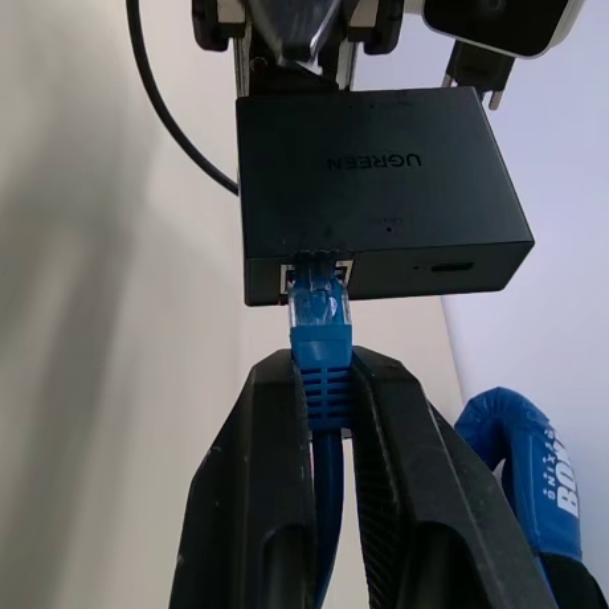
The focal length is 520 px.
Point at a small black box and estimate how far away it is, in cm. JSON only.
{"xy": [388, 182], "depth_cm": 10.9}
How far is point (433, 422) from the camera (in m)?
0.071
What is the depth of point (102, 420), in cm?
20.5
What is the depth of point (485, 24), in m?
0.148
